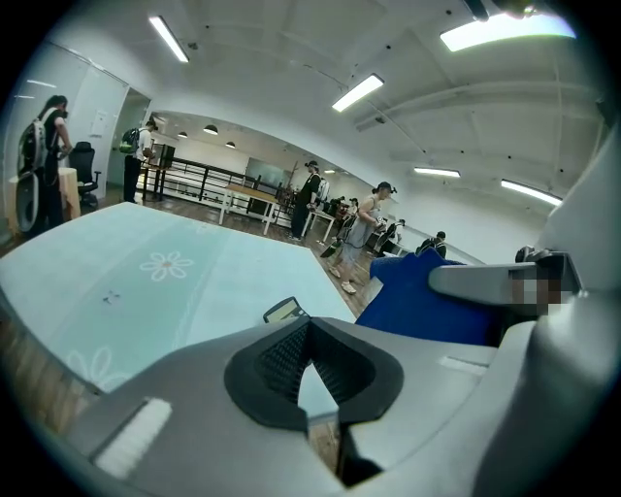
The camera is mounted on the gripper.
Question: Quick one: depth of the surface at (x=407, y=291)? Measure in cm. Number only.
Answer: 12.7

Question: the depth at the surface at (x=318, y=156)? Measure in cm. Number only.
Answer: 357.2

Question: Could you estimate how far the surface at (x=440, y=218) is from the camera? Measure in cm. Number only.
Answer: 352.8

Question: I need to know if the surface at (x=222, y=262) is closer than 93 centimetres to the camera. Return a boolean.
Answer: True

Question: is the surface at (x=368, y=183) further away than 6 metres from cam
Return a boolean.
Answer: False

